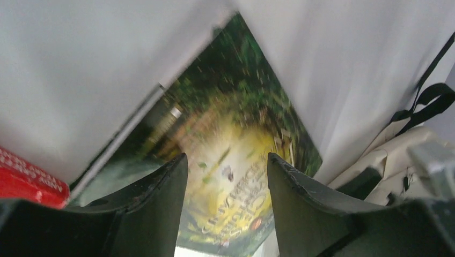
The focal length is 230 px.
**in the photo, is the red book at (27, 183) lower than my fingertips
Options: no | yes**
yes

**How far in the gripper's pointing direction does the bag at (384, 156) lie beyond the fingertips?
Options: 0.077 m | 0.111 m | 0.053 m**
0.111 m

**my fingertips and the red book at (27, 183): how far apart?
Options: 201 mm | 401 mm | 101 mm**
101 mm

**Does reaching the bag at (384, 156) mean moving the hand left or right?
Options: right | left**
right

